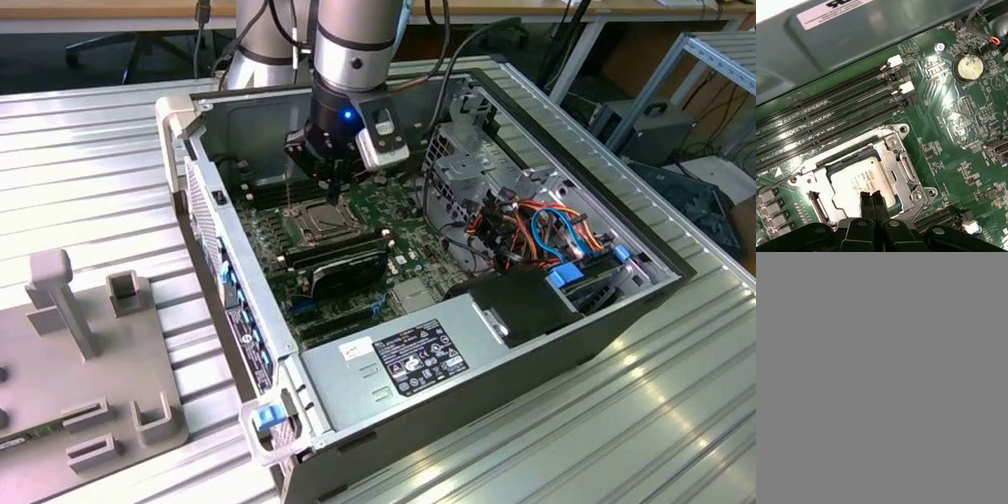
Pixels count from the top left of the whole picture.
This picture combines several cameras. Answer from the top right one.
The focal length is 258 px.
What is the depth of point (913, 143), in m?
0.20
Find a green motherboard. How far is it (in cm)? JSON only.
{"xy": [977, 171], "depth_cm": 20.7}
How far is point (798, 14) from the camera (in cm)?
8.1
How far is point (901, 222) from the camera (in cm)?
11.7
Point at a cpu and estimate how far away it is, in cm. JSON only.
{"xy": [857, 180], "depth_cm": 19.6}
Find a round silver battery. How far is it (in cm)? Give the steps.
Location: (968, 66)
Edges: (953, 67), (984, 67)
Apparent size = 984 − 953 = 31 px
Physical size ≈ 2.4 cm
Depth = focal length × physical size ÷ apparent size = 258 × 2.4 ÷ 31 = 20.0 cm
